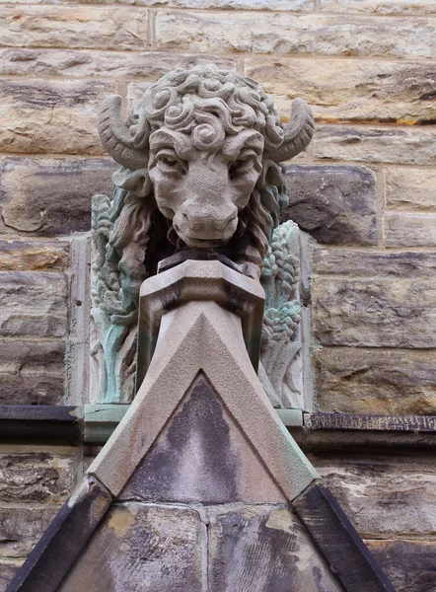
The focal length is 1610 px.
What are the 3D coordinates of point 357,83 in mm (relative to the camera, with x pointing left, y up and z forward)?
(-422, 643, 4875)

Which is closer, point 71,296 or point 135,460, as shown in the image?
point 135,460

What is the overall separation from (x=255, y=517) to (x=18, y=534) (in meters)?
0.99

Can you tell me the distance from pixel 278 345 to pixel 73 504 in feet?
3.97

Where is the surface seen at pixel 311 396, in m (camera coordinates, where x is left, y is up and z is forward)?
(-0.24, -0.26, 4.21)

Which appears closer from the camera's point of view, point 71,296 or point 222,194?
point 222,194

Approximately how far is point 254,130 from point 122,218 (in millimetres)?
405

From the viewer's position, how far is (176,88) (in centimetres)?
360

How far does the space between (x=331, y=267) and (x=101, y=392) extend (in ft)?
2.76

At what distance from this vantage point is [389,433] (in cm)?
400

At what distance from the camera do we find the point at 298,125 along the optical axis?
148 inches

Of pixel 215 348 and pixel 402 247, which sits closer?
pixel 215 348

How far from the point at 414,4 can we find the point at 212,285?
200 cm

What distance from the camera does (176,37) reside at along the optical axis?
16.2 ft

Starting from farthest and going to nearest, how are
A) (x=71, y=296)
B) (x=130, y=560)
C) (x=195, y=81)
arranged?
(x=71, y=296) → (x=195, y=81) → (x=130, y=560)

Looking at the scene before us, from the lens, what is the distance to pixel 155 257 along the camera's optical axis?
3797mm

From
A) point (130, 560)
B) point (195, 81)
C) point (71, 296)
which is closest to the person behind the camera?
point (130, 560)

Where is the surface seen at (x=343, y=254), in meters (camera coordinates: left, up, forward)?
(-0.35, 0.12, 4.51)

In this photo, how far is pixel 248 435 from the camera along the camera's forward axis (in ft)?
10.4

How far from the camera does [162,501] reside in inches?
121

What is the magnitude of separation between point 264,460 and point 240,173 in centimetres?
72

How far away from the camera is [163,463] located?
10.3 ft

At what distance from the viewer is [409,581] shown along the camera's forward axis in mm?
3838
